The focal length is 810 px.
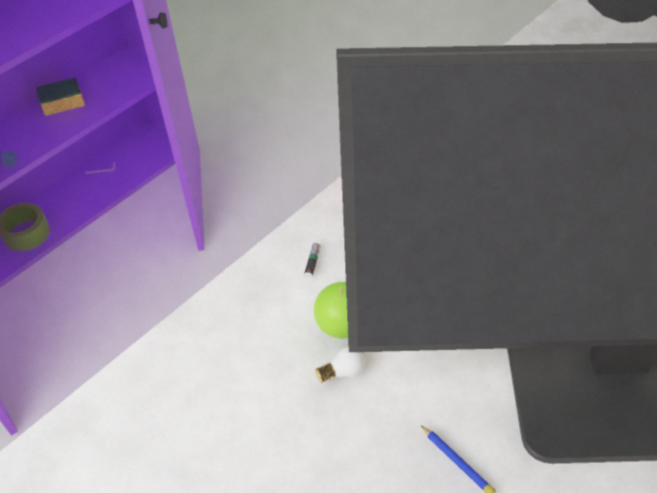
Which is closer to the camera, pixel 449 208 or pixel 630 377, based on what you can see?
pixel 449 208

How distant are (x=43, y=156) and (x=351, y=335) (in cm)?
117.4

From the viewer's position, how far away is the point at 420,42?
90.69 inches

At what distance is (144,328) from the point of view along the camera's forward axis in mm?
1720

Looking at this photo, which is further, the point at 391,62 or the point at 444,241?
the point at 444,241

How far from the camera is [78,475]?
0.779 meters

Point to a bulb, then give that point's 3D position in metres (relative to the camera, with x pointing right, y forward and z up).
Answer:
(341,366), at (0.013, 0.813, -0.120)

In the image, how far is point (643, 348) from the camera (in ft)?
2.533

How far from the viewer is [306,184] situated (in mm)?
1966

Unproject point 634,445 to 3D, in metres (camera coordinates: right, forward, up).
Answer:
(0.290, 0.759, -0.189)

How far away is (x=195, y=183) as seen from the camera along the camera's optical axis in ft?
5.984

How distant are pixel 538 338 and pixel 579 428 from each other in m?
0.108

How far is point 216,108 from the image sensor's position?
215.5cm

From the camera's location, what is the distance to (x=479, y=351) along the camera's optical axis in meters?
0.845

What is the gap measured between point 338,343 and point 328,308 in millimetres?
52

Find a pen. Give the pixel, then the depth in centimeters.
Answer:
[459,461], 76.0 centimeters

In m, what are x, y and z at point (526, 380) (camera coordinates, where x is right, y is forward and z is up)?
(0.199, 0.809, -0.134)

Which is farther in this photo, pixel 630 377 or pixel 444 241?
pixel 630 377

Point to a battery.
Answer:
[312, 260]

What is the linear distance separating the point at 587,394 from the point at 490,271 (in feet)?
0.729

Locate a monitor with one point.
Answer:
(583,226)
